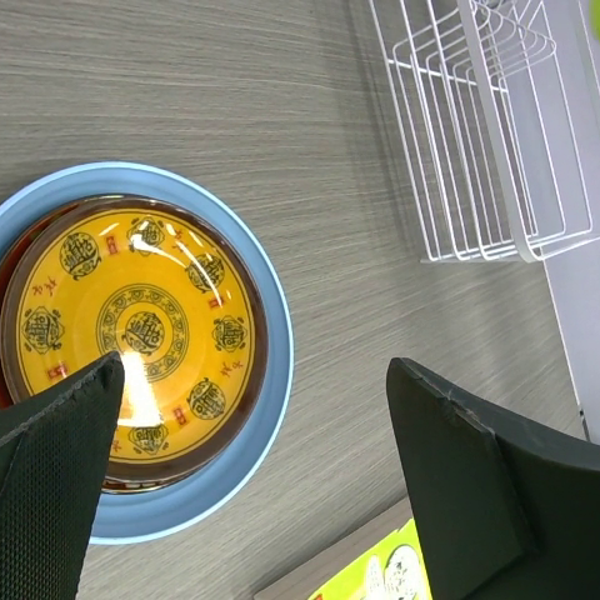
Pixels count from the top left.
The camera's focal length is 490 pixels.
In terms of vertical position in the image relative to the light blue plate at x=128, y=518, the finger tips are further up.
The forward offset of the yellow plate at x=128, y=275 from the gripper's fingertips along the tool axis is 10 cm.
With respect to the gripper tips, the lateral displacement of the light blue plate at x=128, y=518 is 7 cm left.
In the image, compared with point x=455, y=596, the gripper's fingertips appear higher.
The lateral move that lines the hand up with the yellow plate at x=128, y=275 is 7 cm left.
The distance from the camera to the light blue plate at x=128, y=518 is 25 cm.
